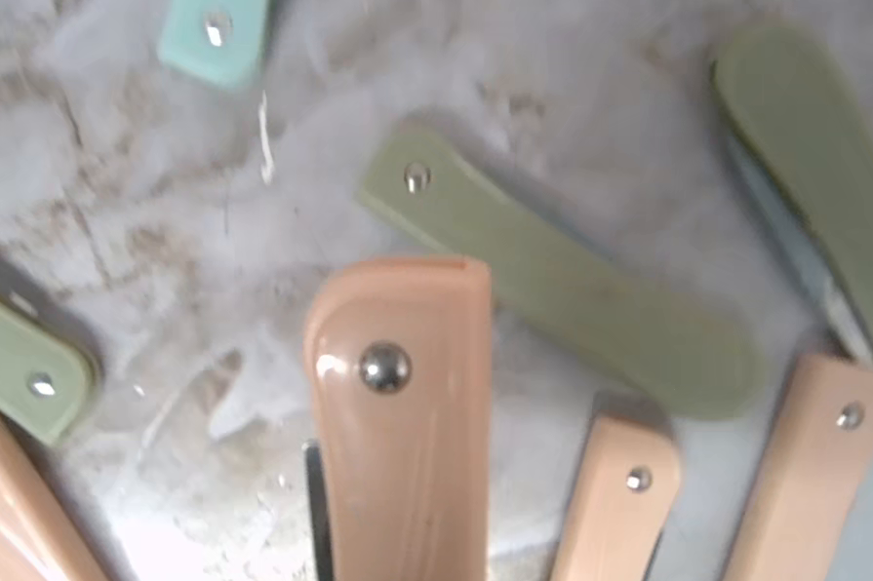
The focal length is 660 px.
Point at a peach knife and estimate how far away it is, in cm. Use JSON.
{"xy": [403, 441], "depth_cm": 8.0}
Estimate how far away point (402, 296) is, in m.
0.076
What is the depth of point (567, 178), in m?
0.152
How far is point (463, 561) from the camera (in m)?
0.084
